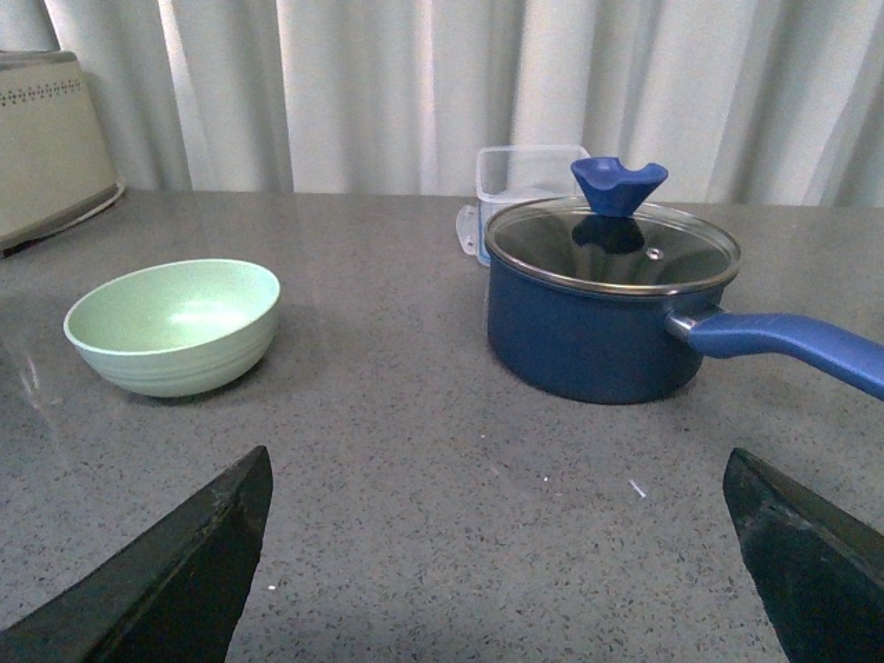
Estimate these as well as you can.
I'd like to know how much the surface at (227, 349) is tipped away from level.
Around 76°
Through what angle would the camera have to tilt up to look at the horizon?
Around 30°
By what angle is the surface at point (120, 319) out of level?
Around 71°
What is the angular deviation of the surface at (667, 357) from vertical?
Around 8°
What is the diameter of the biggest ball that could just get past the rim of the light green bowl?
Around 131 mm
